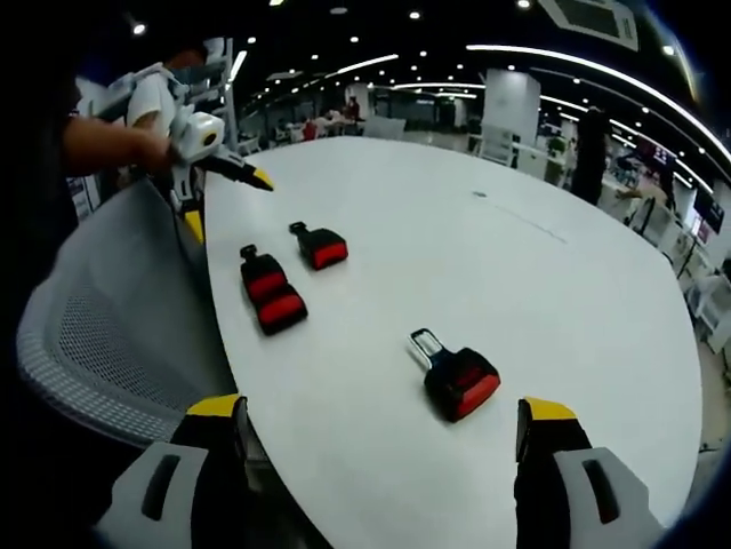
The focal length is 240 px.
The front-to-back separation from the point at <210, 244> back to the point at <415, 100> is 3871 mm.
The Euclidean distance from the point at <207, 251> to the point at <490, 331> measures 462 mm.
As far as I can tell, the point at <266, 318> is 216 mm from the camera.
In this image, the depth of the point at <441, 333> is roughly 232 mm.
From the lens, the point at <490, 331> is about 230 mm away.
The depth of the point at <432, 286> is 285 mm.
